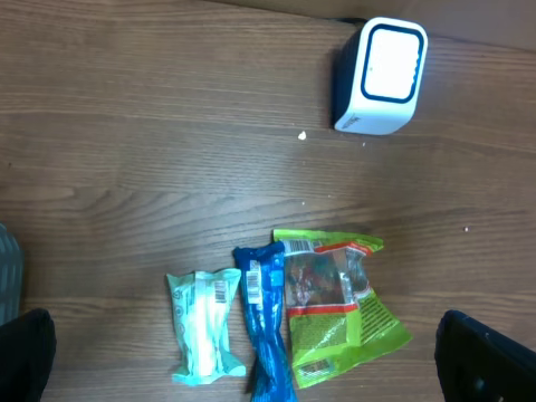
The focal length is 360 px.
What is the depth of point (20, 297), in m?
0.39
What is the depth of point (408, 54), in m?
0.43
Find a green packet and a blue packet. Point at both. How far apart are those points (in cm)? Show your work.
Green packet: at (346, 331), depth ≈ 41.9 cm
Blue packet: at (259, 261), depth ≈ 42.4 cm
Difference in the image plane ≈ 12.9 cm
Depth difference = 42.4 - 41.9 = 0.5 cm
Straight-line distance = sqrt(difference in the image plane^2 + depth difference^2) = sqrt(12.9^2 + 0.5^2) = 12.9 cm
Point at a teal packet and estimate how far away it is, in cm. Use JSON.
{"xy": [202, 290], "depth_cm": 39.9}
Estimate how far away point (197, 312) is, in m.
0.39
